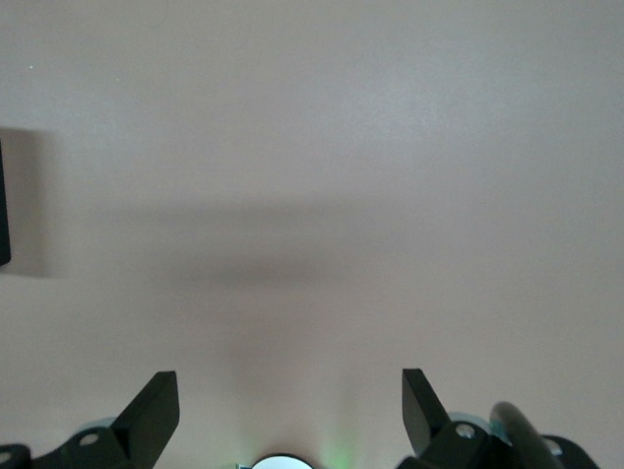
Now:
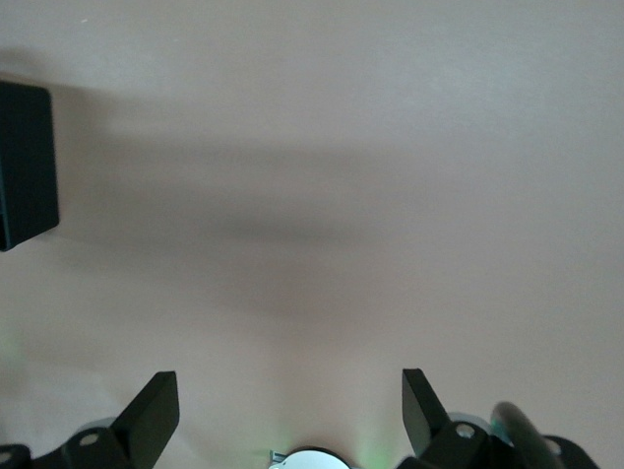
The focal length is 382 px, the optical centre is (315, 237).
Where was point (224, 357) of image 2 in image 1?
[184, 375]
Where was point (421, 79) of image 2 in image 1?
[334, 100]
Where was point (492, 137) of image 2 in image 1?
[399, 144]
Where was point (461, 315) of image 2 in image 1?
[396, 304]
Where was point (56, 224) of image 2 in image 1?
[7, 261]
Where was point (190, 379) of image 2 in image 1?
hidden
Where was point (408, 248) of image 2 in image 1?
[343, 248]
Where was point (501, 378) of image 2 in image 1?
[440, 359]
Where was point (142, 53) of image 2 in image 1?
[87, 95]
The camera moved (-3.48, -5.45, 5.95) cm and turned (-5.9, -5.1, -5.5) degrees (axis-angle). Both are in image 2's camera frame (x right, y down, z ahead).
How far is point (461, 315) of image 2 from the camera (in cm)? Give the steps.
Match in image 1: (396, 304)
Lens distortion: small
With the camera's turn undone = (396, 304) rotated by (5.9, 5.1, 5.5) degrees = (426, 274)
Shift in y = 274 - 315 = -41 px
Pixels from centre = 274 - 237 = 37 px
Depth = (focal length * move down - pixels from centre * move ahead) / shift = (382 * (-5.45) - 37 * 5.95) / (-41) = (-2081.9 - 220.15) / (-41) = -2302.05 / (-41) = 56.1 cm
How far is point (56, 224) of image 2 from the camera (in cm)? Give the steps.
Match in image 1: (7, 261)
Lens distortion: small
With the camera's turn undone = (7, 261) rotated by (5.9, 5.1, 5.5) degrees = (60, 195)
Shift in y = 195 - 224 = -29 px
Pixels from centre = 195 - 237 = -42 px
Depth = (focal length * move down - pixels from centre * move ahead) / shift = (382 * (-5.45) - (-42) * 5.95) / (-29) = (-2081.9 - (-249.9)) / (-29) = -1832 / (-29) = 63.2 cm
